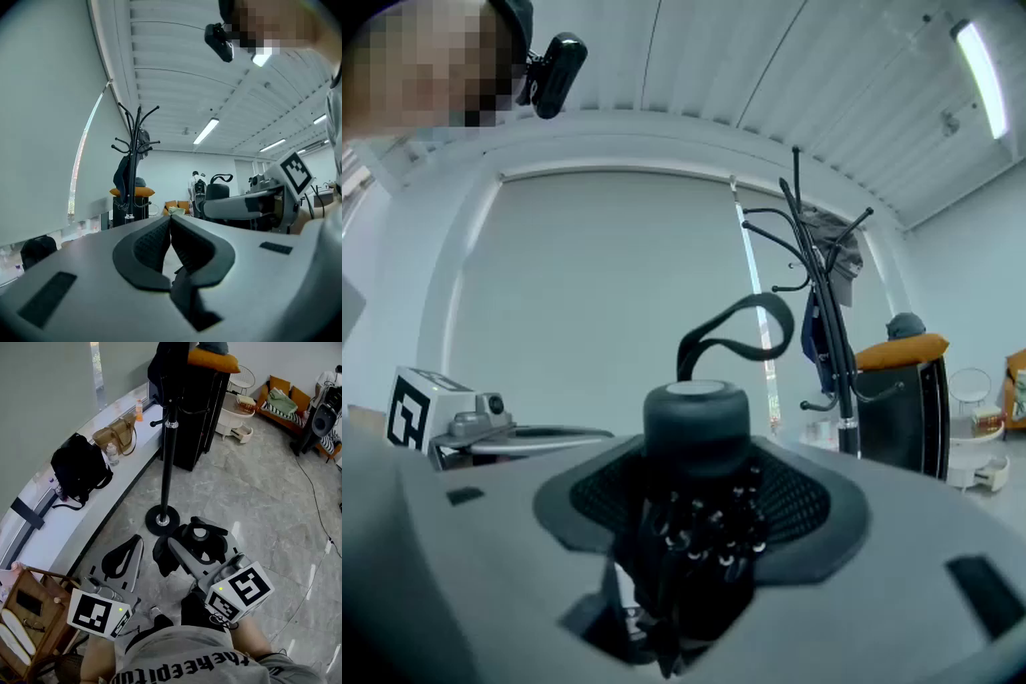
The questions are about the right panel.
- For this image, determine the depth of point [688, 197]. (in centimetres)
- About 117.7 cm.
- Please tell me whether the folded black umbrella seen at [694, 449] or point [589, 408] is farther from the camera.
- Point [589, 408] is the more distant one.
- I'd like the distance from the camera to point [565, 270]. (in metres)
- I'd say 0.935 m.
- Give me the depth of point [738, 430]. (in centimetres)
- About 8.8 cm.
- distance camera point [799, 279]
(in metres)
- The depth is 1.229 m.
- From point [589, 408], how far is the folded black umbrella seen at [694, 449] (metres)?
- It comes to 0.916 m.
